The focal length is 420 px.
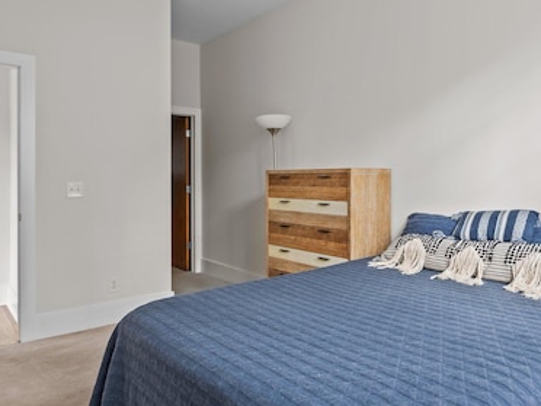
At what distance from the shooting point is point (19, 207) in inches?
134

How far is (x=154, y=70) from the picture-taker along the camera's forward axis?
13.0 feet

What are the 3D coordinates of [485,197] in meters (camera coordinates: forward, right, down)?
(2.56, 1.37, -0.04)

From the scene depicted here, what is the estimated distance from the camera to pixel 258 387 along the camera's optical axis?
111cm

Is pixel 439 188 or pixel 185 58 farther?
pixel 185 58

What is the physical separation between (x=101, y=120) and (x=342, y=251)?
230cm

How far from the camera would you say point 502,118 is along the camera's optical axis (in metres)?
2.45

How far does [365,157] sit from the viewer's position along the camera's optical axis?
134 inches

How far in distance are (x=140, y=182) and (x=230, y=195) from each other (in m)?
1.33

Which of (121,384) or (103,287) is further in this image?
(103,287)

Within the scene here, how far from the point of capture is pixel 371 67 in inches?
130

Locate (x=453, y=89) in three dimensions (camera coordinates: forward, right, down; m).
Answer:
(2.72, 1.24, -0.77)

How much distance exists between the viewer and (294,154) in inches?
163

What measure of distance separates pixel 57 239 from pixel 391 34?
3.06m

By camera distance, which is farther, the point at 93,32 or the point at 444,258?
the point at 93,32

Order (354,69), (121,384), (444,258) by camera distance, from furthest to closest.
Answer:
1. (354,69)
2. (444,258)
3. (121,384)

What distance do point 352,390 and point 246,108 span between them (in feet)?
13.3

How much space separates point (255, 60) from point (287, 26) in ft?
1.98

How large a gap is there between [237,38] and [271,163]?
5.17 ft

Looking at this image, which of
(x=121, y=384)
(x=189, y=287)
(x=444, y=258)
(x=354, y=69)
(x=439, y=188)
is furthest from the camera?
(x=189, y=287)

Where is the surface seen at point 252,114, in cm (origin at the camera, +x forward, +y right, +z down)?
(468, -18, -98)

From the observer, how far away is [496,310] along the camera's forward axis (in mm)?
1605

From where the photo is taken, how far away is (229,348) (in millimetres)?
1358
